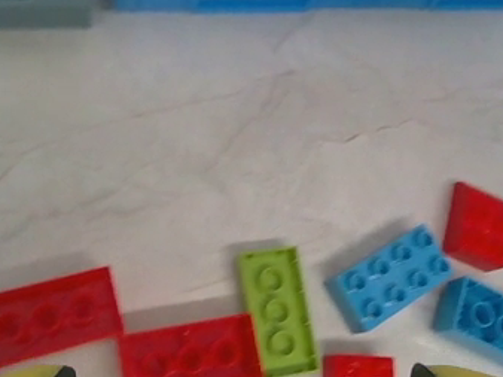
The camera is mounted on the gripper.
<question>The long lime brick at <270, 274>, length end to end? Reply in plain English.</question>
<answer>around 6.3 cm</answer>
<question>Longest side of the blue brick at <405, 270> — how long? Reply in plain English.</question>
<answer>Around 6.4 cm long.</answer>
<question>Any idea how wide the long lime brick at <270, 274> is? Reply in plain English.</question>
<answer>The long lime brick at <270, 274>: about 2.9 cm.</answer>
